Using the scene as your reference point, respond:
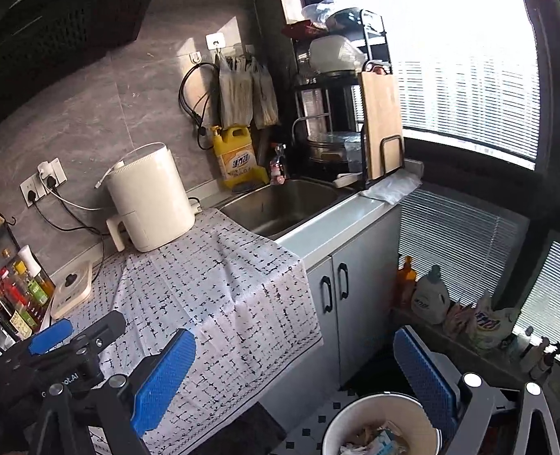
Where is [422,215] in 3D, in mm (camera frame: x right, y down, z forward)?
(523, -57, 823)

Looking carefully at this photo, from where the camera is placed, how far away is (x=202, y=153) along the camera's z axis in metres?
0.890

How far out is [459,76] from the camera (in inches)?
20.20

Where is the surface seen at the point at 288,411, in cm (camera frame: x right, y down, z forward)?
(2.3, 65.7, 73.1)

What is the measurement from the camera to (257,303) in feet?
1.480

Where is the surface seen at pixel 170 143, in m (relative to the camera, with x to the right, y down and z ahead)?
(-0.389, -0.304, 0.803)

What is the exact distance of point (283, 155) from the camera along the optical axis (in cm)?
86.8

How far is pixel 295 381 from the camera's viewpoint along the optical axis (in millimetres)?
672

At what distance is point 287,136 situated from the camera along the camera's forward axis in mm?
943

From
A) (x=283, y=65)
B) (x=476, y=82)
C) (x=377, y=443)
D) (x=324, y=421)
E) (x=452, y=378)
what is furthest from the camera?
(x=324, y=421)

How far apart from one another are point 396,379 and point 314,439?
489 mm

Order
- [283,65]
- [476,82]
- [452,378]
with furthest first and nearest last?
1. [283,65]
2. [476,82]
3. [452,378]

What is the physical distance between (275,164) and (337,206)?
0.829 ft

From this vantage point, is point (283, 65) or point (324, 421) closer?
point (283, 65)

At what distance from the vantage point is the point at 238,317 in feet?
1.421

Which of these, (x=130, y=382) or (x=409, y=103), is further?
(x=409, y=103)

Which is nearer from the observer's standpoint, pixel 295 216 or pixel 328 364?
pixel 328 364

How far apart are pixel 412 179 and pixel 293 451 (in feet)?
3.977

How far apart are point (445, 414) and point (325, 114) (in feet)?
3.262

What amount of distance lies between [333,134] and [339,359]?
0.838 meters

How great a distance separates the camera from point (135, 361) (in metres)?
0.339

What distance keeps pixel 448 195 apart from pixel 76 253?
1.298m

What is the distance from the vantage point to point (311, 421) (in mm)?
911
